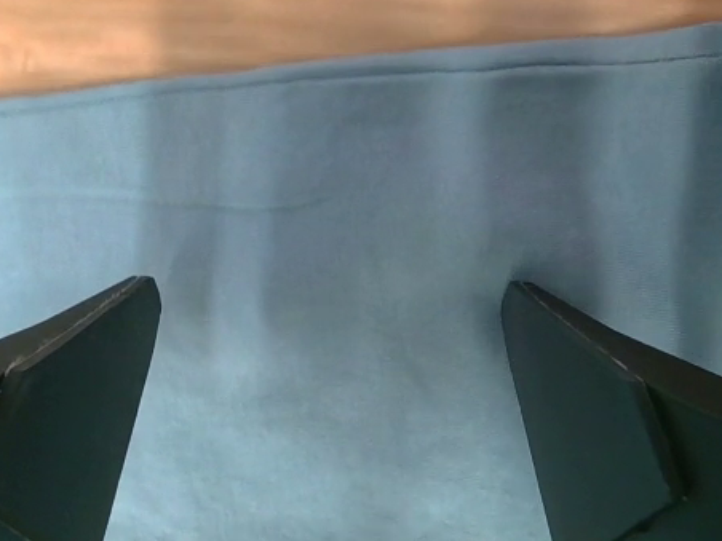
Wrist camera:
Operator: How far are the pincers' tips from the flat cloth located at (x=336, y=363) in centimeters?
Robot: Estimated at 2.4 cm.
